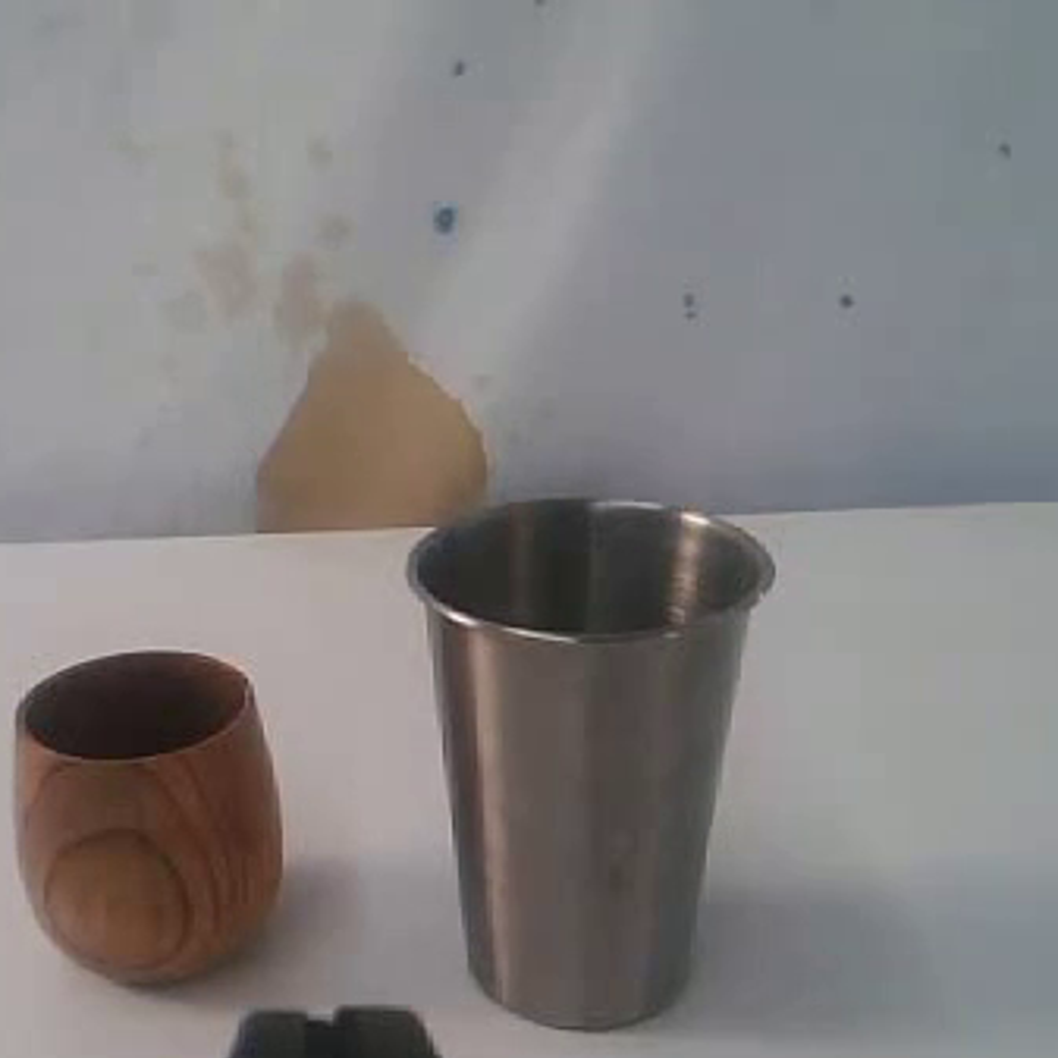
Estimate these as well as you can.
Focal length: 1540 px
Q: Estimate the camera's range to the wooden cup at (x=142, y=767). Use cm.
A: Maybe 37.8 cm.
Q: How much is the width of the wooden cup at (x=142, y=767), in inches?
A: Maybe 2.7 in.
